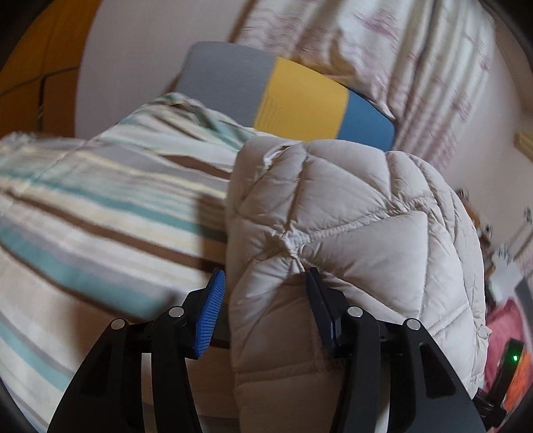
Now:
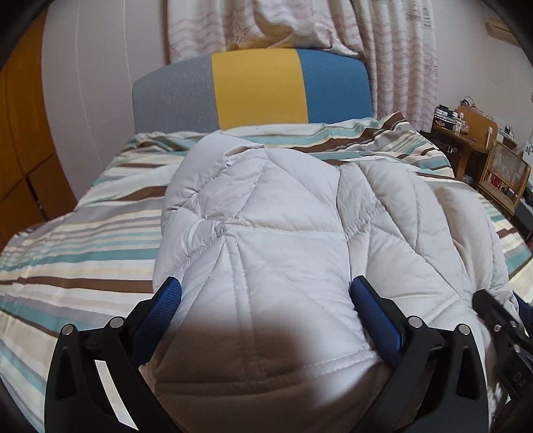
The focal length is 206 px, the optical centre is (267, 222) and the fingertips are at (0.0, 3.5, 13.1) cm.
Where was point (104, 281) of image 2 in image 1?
[155, 246]
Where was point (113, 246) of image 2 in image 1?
[163, 209]
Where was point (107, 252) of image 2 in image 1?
[155, 213]
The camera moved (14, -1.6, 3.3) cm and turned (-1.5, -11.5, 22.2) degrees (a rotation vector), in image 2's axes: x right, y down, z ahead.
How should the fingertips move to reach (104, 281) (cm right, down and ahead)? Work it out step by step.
Match in image 1: (155, 246)
Lens distortion: too large to triangulate
Estimated depth ≈ 18.9 cm
Right of the camera ≈ -20.3 cm
Down from the camera ≈ 7.4 cm
Offset = (right, down, depth) - fingertips = (-20.3, 7.4, 18.9) - (0.0, 3.5, 13.1) = (-20.3, 3.9, 5.8) cm
Would the fingertips close on that exact spot? no
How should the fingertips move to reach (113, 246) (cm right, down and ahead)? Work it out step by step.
Match in image 1: (163, 209)
Lens distortion: too large to triangulate
Estimated depth ≈ 23.7 cm
Right of the camera ≈ -22.3 cm
Down from the camera ≈ 3.5 cm
Offset = (right, down, depth) - fingertips = (-22.3, 3.5, 23.7) - (0.0, 3.5, 13.1) = (-22.3, 0.0, 10.6) cm
Would the fingertips close on that exact spot? no
